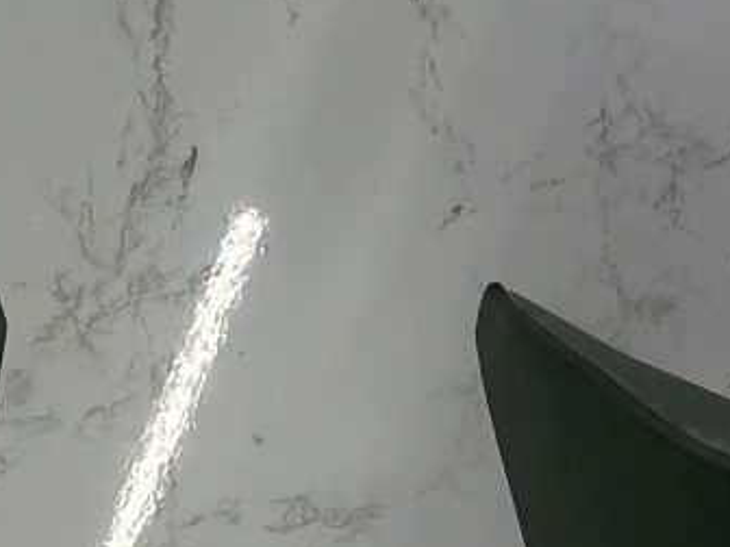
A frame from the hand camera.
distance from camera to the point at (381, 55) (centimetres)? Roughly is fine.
27
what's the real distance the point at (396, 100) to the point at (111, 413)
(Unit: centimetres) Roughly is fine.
15
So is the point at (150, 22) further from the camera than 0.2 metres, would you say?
Yes
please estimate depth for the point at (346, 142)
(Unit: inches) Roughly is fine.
11
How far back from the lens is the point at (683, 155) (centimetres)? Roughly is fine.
25
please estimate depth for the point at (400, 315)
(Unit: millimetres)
274
